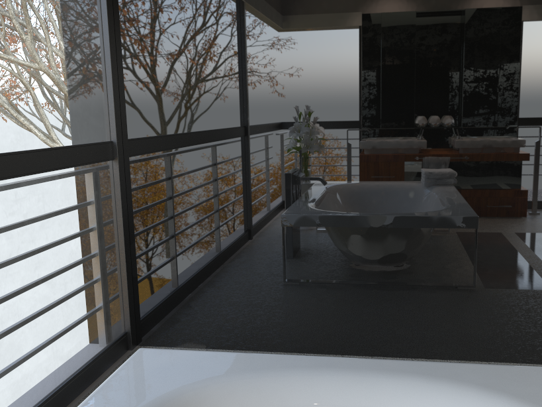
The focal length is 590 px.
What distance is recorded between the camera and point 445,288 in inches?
109

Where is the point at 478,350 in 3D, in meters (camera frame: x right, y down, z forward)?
(1.00, 0.71, 2.77)

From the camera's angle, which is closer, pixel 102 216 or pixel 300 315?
pixel 300 315

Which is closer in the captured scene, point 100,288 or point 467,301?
point 467,301

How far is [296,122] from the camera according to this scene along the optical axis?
2.78 metres

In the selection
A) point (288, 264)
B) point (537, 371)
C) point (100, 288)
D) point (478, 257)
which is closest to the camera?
point (537, 371)

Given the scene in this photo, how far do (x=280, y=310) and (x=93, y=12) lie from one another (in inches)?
189

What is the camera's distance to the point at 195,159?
291cm

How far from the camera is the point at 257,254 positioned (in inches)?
115

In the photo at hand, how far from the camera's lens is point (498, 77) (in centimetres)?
257

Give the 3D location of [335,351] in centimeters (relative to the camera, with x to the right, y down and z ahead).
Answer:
(33, 74, 292)

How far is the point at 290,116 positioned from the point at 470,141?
838 millimetres

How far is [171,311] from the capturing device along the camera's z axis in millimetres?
3064

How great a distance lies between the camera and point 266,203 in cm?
287

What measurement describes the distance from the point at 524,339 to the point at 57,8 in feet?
45.7

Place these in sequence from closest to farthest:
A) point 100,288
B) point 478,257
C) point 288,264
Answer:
point 478,257
point 288,264
point 100,288

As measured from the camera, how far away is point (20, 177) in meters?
3.70

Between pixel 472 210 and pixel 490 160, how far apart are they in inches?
9.5

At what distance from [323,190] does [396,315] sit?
0.71 metres

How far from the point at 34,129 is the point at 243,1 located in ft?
37.0

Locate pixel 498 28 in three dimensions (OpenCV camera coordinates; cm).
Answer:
(99, -76, 254)

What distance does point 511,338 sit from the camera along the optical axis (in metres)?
2.73

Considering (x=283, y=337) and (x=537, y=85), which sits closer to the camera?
(x=537, y=85)
